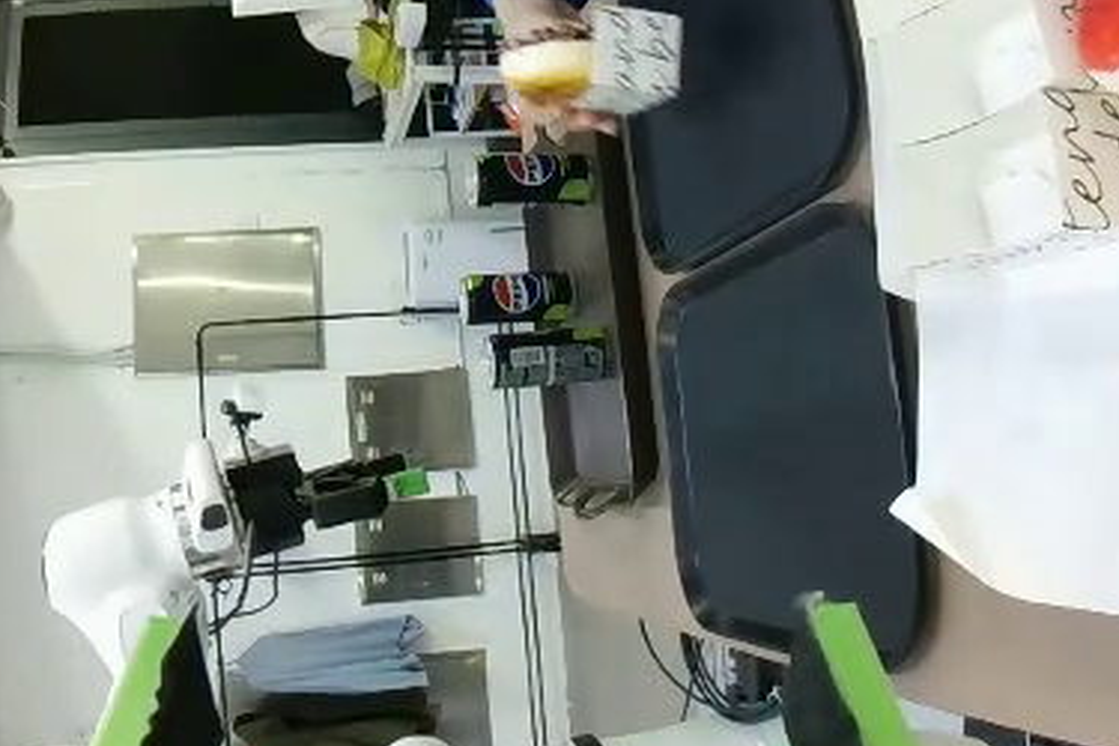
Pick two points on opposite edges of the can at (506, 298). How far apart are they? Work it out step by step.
True size ≈ 11.6 cm
Opposite edges: (461, 298), (574, 298)
Size in pixels = 574 - 461 = 113 px
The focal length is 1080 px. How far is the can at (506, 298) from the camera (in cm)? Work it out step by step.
Depth = focal length · true size / size in pixels = 1080 · 11.6 / 113 = 110.9 cm
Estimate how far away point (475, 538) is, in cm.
359.0
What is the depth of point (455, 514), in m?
3.59
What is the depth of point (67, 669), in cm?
353.8
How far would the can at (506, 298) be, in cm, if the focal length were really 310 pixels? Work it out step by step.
Depth = focal length · true size / size in pixels = 310 · 11.6 / 113 = 31.8 cm
